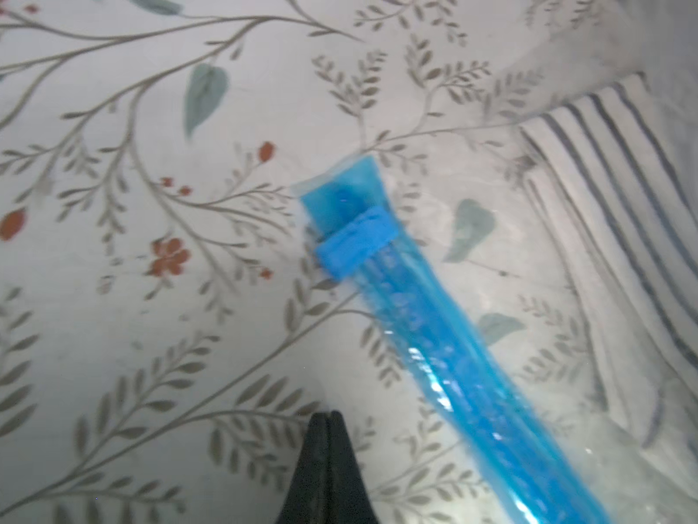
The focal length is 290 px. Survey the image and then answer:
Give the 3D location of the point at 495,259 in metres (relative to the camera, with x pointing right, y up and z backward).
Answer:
(0.060, 0.001, -0.128)

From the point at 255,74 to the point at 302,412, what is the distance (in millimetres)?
121

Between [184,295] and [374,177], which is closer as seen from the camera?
[184,295]

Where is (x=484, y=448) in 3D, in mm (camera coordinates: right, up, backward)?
(48, -63, -110)

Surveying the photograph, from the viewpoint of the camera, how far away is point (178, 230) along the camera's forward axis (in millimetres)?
96

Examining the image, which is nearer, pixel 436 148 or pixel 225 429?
pixel 225 429

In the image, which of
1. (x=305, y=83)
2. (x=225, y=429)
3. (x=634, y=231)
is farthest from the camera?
(x=634, y=231)

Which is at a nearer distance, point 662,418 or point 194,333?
point 194,333

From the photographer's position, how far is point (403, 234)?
0.12 metres

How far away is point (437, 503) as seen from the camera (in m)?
0.10

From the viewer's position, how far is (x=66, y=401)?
0.261 feet

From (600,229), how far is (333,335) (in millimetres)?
132

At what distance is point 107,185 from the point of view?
93 millimetres

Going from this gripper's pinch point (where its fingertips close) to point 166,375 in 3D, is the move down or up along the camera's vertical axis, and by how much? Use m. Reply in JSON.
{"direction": "up", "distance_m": 0.017}

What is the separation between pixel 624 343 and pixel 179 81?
208 mm

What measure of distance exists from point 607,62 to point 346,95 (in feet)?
0.49

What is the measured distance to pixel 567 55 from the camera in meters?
0.16

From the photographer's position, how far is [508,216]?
134 mm

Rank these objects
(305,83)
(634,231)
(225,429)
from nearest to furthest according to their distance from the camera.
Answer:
(225,429) → (305,83) → (634,231)

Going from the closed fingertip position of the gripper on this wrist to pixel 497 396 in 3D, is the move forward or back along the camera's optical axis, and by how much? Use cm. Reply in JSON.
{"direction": "forward", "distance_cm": 2.0}

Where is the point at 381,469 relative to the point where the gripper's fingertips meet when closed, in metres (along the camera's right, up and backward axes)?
(0.019, -0.015, -0.005)

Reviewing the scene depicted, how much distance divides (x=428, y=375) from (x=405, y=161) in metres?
0.08

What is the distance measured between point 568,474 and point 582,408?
0.079ft

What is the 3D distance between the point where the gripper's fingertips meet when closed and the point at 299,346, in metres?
0.03

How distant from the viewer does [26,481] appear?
0.242 feet

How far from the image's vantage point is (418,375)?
11.0 centimetres

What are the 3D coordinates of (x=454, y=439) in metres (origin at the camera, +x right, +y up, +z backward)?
(0.037, -0.059, -0.109)
